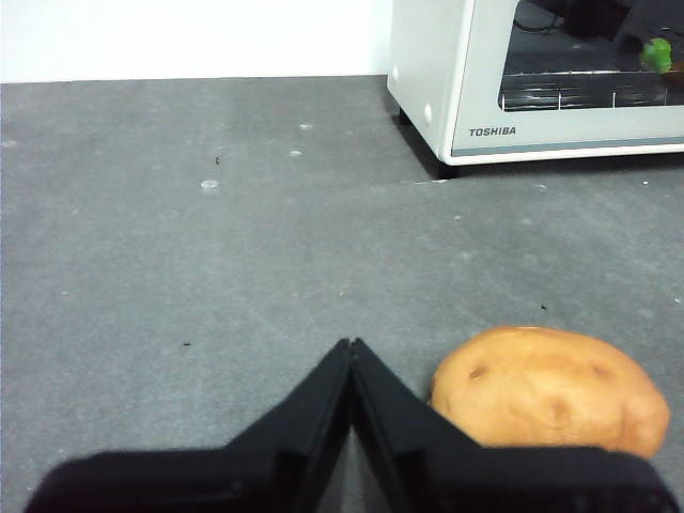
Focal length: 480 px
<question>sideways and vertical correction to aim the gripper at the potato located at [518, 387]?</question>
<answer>67 mm right / 47 mm down</answer>
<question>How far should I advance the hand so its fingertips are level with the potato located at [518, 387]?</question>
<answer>60 mm</answer>
